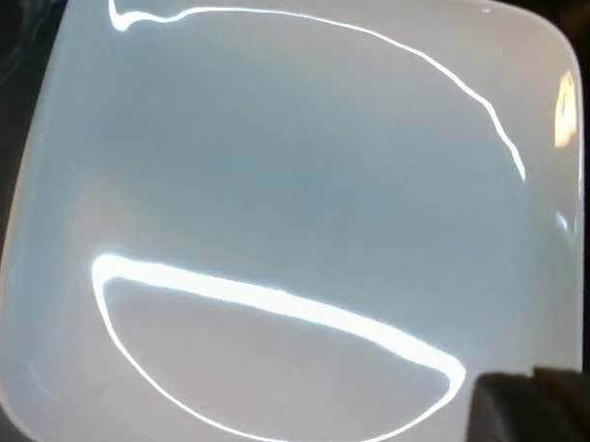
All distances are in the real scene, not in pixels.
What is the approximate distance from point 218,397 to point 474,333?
0.11 meters

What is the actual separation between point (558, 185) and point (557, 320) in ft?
0.20

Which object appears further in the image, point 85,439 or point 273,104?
point 273,104

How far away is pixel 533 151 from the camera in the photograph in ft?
1.33

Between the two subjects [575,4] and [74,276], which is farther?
[575,4]

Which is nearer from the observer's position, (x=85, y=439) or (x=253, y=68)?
(x=85, y=439)

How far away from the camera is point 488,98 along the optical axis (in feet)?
1.35

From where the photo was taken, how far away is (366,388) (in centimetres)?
36.4

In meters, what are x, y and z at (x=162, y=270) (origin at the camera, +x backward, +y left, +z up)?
(-0.360, 0.055, -0.021)

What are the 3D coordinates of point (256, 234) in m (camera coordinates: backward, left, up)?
(-0.373, 0.016, -0.006)

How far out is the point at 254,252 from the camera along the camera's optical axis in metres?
0.37

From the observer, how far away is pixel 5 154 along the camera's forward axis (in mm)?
359

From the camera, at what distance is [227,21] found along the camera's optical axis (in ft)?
1.30

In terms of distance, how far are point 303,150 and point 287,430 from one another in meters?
0.12

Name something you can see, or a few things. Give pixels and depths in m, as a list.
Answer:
- plate [291, 185]: 0.382 m

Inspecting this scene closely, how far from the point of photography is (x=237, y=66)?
39.3 centimetres

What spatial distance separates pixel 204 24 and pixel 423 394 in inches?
7.39

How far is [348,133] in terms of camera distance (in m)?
0.39
